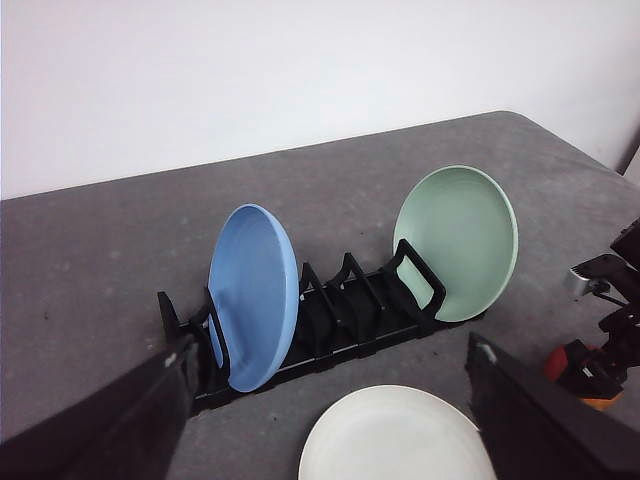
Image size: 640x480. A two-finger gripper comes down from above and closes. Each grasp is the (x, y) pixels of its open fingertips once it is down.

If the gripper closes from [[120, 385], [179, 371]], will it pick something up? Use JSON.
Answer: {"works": false, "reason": "misses"}

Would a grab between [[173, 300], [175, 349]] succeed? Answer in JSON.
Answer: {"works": true}

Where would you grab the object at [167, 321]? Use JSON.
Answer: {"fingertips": [[154, 328], [187, 319]]}

